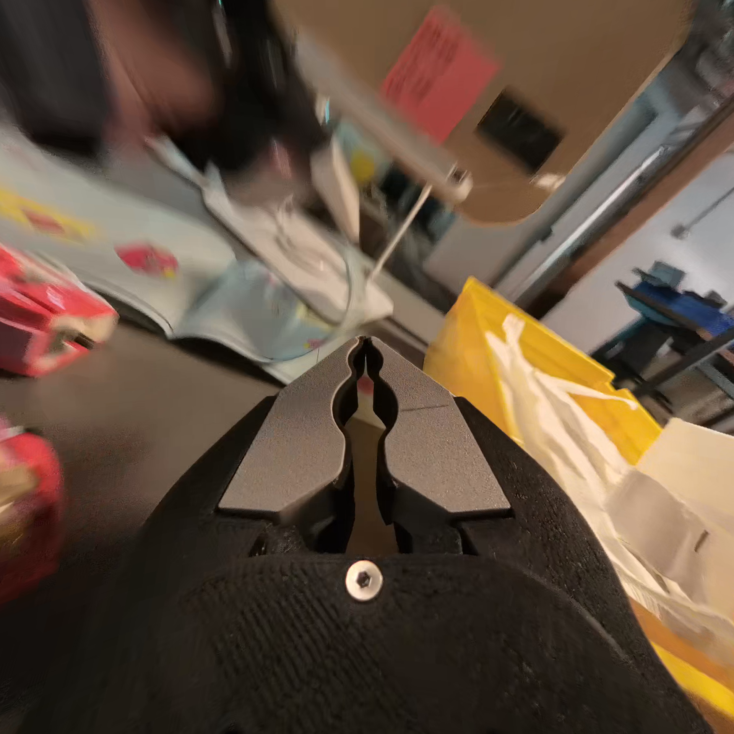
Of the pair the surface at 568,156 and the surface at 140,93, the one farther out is the surface at 568,156.
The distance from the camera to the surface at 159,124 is 12.5 cm.
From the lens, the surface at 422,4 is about 27.0 cm away.
